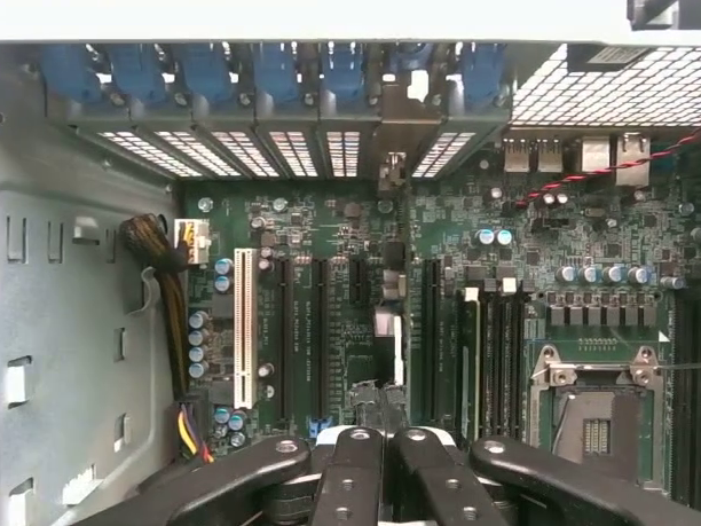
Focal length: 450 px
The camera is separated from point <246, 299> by 0.239 m.
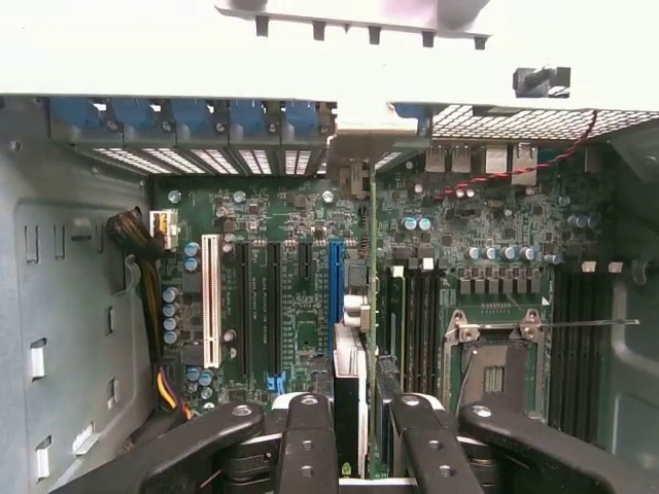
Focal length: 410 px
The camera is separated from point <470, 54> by 0.125 m.
